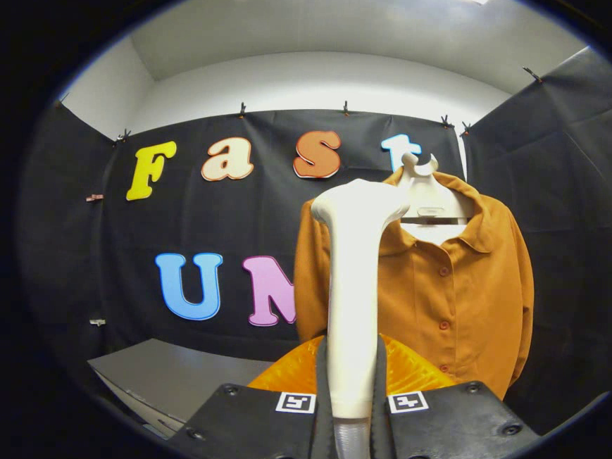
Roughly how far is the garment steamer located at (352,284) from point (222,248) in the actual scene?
about 809 mm
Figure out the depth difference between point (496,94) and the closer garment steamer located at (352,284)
about 1033 mm
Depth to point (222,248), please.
about 853 mm
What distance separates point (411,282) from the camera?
about 306 mm
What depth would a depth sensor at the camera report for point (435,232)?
about 317 mm
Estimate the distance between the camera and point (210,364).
about 477 mm
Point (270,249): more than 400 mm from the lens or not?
yes
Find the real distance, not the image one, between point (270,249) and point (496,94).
about 2315 mm
